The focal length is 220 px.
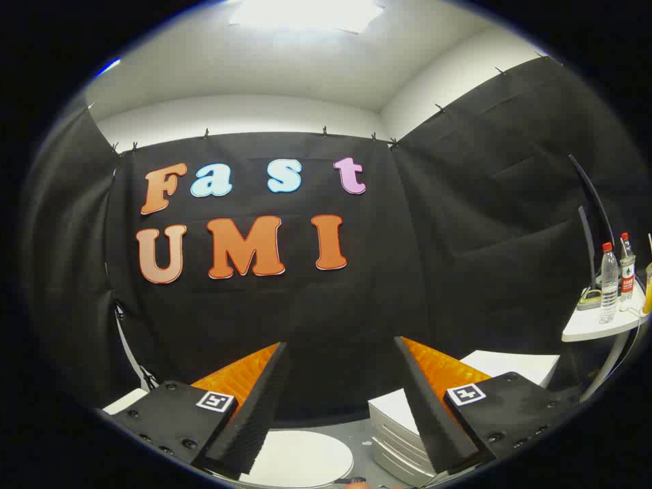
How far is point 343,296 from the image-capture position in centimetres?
118.7

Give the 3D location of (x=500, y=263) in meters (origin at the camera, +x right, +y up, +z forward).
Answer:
(0.947, -0.106, 0.942)

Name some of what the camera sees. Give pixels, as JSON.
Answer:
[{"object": "white side table", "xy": [598, 327]}, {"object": "white ribbed box", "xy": [392, 423]}, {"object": "toilet lid", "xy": [305, 456]}]

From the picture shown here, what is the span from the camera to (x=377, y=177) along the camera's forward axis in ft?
4.752

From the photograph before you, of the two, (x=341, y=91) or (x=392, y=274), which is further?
(x=341, y=91)

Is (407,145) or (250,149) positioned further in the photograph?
(407,145)

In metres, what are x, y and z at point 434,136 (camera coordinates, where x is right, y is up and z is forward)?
(0.776, 0.931, 1.317)

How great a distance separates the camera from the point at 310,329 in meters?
1.098

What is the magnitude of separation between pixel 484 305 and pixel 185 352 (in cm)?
174.2

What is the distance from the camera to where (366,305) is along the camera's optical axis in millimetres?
1213

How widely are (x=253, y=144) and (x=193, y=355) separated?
1.469 meters

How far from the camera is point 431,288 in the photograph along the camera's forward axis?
4.407 feet

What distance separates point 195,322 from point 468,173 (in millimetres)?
1847

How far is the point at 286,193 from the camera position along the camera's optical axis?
121.3 centimetres

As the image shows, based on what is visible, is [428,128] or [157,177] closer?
[157,177]

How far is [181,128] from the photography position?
1295 mm

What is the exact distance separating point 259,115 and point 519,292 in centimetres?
233.0

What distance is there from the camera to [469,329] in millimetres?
1077
